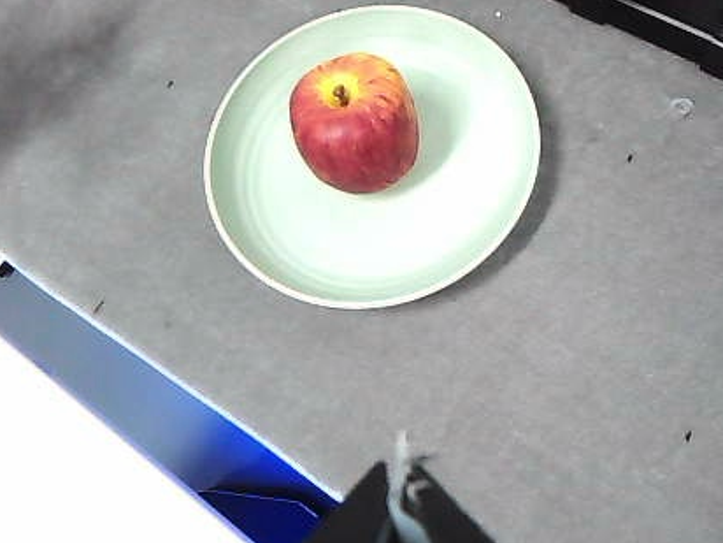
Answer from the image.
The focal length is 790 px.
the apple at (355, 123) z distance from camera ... 42 cm
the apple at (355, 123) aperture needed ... 7 cm
